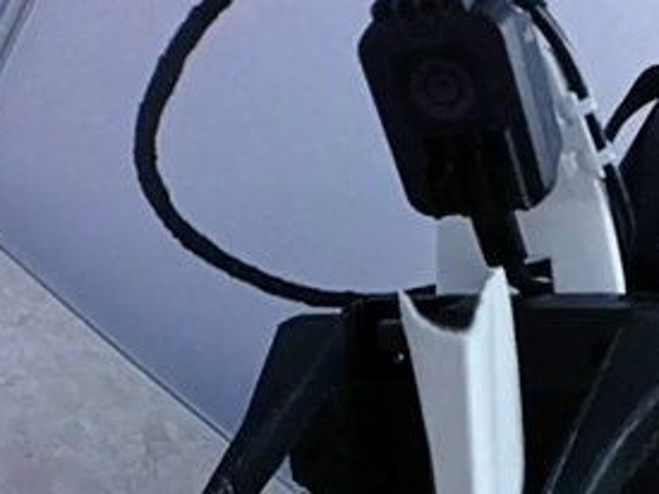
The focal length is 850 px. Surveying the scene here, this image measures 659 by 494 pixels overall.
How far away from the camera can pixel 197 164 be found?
0.800 metres

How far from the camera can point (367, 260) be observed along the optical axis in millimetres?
750

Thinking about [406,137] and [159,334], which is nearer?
[406,137]

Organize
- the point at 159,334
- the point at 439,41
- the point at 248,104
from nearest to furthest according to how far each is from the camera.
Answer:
the point at 439,41, the point at 248,104, the point at 159,334

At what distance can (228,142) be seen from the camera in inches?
30.97

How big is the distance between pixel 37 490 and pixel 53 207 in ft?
1.276

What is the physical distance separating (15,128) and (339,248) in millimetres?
397

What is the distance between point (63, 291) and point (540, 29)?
776 millimetres

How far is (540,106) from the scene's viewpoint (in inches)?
7.20

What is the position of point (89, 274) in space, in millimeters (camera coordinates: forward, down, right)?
(865, 24, -251)

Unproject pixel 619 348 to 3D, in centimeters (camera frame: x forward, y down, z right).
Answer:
(16.2, 2.0, 5.8)

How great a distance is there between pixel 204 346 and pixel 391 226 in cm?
22.6

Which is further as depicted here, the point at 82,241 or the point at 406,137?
the point at 82,241

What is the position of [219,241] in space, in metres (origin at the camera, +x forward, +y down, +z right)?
(0.801, -0.007, -0.104)

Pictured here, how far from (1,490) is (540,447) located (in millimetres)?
465

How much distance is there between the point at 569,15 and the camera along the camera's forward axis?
66.6 cm

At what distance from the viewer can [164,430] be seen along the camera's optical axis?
0.699 meters

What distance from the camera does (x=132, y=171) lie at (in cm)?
83.1

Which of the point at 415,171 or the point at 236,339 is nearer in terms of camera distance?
the point at 415,171

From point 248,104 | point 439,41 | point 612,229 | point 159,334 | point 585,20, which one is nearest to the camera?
point 439,41

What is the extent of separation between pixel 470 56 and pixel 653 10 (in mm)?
544

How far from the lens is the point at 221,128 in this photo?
31.02 inches

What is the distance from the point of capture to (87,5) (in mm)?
833
